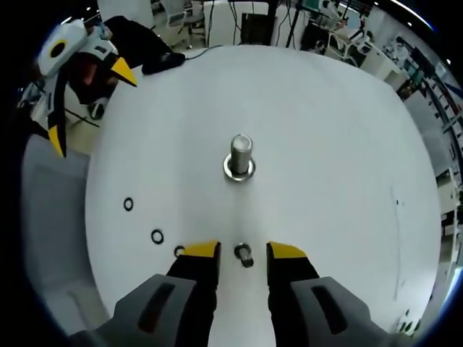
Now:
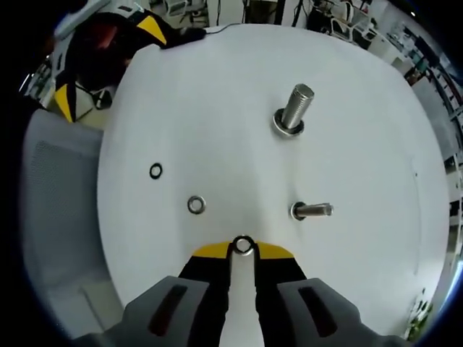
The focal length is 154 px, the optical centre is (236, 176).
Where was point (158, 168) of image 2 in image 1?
[129, 202]
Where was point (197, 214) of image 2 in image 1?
[158, 243]
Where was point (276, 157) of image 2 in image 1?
[226, 200]
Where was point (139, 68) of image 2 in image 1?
[122, 95]
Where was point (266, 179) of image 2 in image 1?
[214, 220]
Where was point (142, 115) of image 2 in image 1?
[120, 149]
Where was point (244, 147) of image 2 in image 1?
[197, 189]
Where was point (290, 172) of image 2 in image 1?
[238, 214]
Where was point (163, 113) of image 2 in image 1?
[136, 150]
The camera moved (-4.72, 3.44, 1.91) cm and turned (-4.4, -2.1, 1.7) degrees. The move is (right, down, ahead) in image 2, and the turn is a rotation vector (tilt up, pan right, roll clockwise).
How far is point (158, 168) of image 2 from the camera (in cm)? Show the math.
In image 1: (129, 202)
Lens distortion: too large to triangulate
Depth ≈ 15.8 cm
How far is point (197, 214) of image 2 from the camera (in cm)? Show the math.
In image 1: (158, 243)
Lens distortion: too large to triangulate
Depth ≈ 14.5 cm
